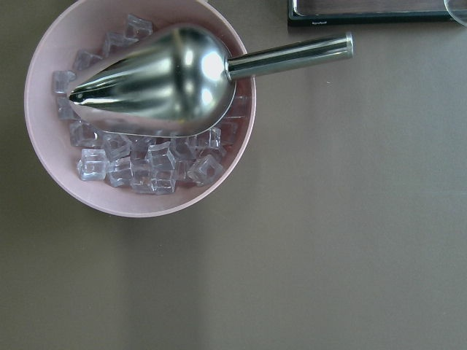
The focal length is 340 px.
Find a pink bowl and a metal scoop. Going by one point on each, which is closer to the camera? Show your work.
Pink bowl: pixel (80, 28), depth: about 30.9 cm
Metal scoop: pixel (168, 87), depth: about 27.2 cm
Compare the depths: 27.2 < 30.9
Answer: metal scoop
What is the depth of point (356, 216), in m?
0.37
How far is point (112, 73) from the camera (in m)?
0.29
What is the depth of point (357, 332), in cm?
37.4
